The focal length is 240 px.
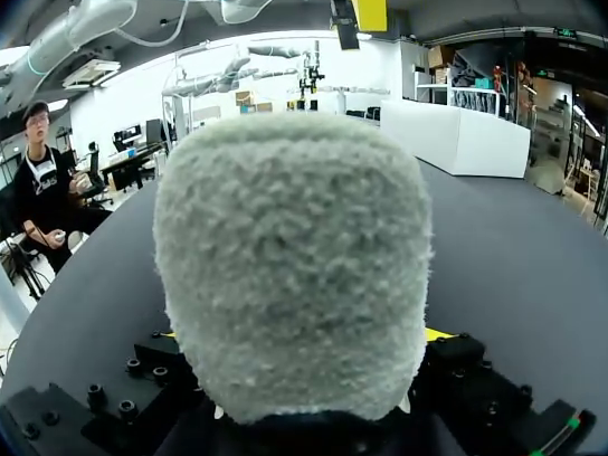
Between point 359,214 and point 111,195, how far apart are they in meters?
5.105

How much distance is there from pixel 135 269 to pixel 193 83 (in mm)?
1780

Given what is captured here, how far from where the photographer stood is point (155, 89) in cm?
347.5

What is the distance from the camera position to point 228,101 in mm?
3749

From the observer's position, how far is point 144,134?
387.7cm

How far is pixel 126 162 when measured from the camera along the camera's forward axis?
4.348 feet

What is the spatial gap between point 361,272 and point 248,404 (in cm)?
4.5

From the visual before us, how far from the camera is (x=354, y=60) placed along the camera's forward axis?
11.729ft

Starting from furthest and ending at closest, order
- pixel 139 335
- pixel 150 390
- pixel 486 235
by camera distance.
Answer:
pixel 486 235 → pixel 139 335 → pixel 150 390

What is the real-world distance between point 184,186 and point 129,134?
5.709 m

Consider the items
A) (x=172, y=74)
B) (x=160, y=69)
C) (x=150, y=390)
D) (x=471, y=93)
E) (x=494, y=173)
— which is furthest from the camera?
(x=160, y=69)

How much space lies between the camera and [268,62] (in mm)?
2497

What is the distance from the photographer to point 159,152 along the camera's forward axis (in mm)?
1945

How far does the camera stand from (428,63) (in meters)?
3.498

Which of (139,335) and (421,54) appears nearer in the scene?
(139,335)

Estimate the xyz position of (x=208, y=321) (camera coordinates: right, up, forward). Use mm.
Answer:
(-22, -21, 47)

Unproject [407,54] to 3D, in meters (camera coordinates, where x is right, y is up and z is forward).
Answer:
(2.101, 3.664, 3.549)

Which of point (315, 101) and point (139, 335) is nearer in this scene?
point (139, 335)

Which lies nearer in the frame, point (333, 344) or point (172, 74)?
point (333, 344)

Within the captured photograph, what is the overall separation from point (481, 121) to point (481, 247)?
0.327 metres

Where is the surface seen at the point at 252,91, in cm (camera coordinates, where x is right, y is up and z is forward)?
(-93.3, 243.7, 359.8)

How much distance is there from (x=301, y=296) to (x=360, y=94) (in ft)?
14.526

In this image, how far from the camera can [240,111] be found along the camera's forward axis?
3.790 meters
